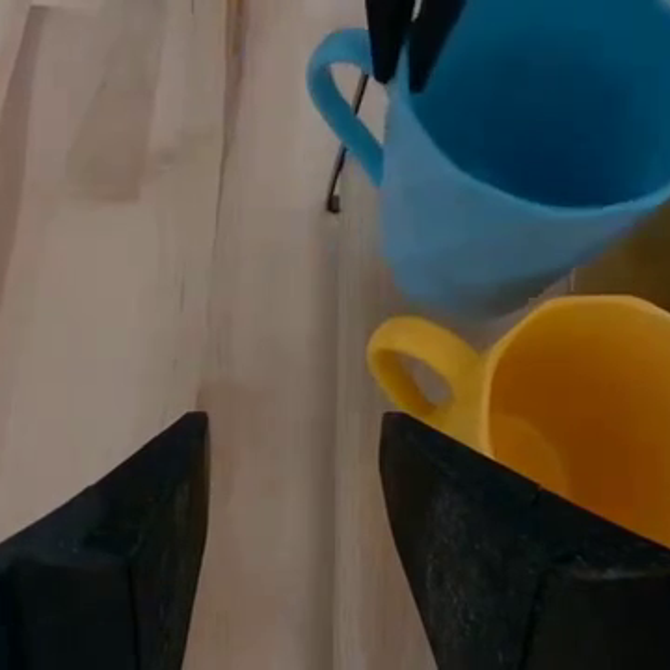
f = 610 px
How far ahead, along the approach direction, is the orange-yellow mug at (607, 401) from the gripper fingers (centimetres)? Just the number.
10.0
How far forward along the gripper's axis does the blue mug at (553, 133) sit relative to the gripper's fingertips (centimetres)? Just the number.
13.1
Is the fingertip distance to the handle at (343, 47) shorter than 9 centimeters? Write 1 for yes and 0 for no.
0
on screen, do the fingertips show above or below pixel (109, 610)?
above
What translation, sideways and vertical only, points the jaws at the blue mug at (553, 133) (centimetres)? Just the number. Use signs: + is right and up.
(+9.8, +5.2)
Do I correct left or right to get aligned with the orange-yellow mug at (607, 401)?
right
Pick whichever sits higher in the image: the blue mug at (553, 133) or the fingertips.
the blue mug at (553, 133)
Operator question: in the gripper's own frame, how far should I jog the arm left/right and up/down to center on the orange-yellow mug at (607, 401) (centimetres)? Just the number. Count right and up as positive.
(+11.9, -3.9)
